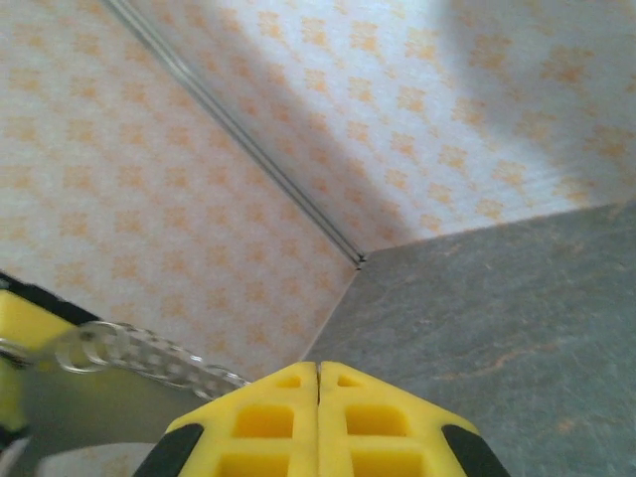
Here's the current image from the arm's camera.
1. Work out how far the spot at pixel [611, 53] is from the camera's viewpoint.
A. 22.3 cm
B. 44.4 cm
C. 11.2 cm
B
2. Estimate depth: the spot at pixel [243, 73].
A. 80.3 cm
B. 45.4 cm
A
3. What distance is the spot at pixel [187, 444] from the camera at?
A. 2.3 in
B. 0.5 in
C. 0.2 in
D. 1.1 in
A
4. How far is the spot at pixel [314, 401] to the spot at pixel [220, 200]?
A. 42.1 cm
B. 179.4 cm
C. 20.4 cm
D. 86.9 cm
D
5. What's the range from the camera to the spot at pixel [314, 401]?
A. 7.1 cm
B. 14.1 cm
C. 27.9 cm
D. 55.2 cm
A
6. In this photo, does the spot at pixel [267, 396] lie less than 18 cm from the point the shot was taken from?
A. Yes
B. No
A
